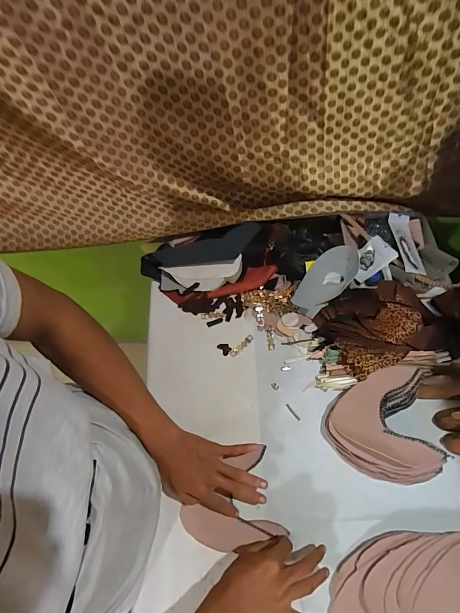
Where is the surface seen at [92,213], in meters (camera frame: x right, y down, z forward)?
(-0.353, -0.238, 0.886)

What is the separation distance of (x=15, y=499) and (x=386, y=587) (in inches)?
20.14

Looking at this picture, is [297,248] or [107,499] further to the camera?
[297,248]

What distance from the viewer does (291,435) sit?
597 millimetres

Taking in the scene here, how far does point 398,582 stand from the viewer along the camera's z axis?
17.65 inches

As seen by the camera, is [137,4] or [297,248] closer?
[137,4]

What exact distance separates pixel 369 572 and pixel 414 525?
110 millimetres

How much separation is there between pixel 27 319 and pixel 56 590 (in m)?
0.264

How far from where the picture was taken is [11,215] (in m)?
0.879

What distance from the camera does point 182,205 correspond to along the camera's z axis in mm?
854

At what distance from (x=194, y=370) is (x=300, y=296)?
10.78 inches

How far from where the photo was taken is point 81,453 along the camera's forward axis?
0.329 metres

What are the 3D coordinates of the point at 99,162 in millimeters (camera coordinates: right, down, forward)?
(-274, -302, 728)

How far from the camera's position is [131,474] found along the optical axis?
0.426 m

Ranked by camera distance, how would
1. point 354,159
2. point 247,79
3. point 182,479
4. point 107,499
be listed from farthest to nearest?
1. point 354,159
2. point 247,79
3. point 182,479
4. point 107,499

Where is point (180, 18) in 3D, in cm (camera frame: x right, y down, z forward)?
(-7.4, -44.1, 53.4)

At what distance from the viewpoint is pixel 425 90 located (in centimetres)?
58.8

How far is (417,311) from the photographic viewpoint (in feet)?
2.051

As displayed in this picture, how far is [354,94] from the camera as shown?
0.604 m

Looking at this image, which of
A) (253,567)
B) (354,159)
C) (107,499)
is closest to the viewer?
(107,499)

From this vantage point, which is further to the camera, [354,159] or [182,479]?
[354,159]

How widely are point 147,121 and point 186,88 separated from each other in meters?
0.103

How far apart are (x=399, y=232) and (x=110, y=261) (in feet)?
2.823
